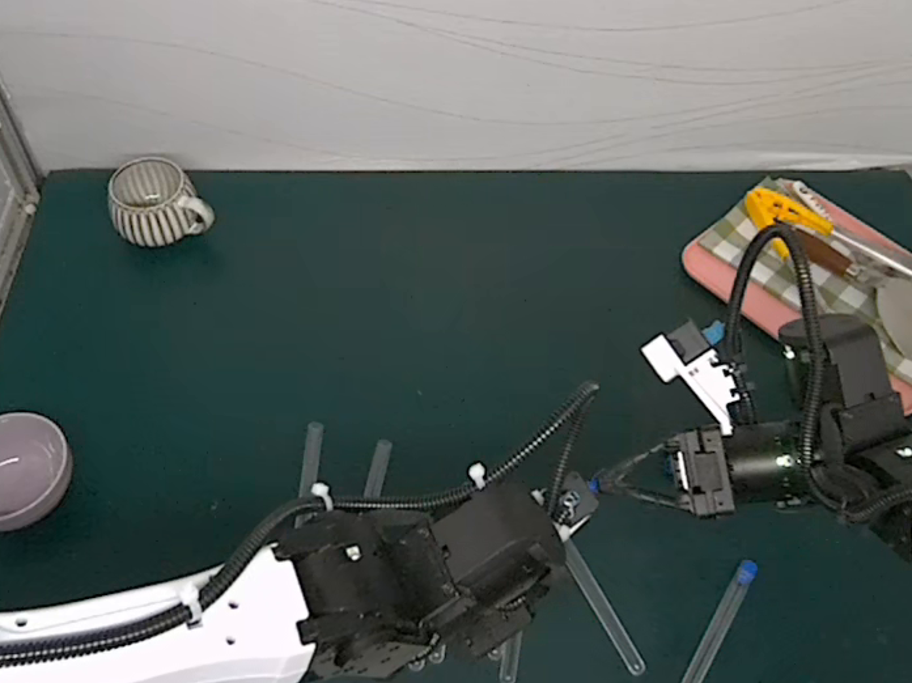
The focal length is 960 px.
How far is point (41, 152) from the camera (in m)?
1.237
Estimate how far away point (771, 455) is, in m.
0.691
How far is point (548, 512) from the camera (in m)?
0.640
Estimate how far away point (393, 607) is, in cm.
52.3
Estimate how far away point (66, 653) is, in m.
0.439
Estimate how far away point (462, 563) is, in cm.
55.3
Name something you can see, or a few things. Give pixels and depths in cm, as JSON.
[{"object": "pink plastic tray", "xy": [869, 228], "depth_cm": 116.8}, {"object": "striped ceramic cup", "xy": [155, 206], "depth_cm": 110.5}, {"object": "purple bowl", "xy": [11, 471], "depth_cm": 93.8}]
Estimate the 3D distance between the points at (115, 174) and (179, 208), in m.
0.087
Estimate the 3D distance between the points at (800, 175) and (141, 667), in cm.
102.4
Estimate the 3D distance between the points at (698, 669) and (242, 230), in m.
0.686
